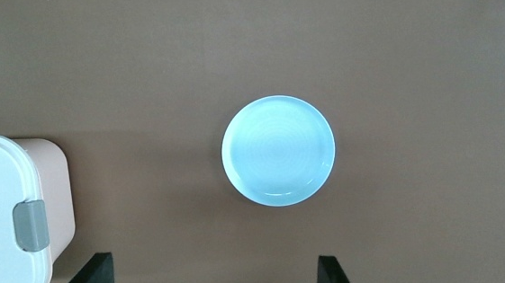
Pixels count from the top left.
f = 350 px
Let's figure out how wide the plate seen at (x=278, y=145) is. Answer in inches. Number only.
7.2
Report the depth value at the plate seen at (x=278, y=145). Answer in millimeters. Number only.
577
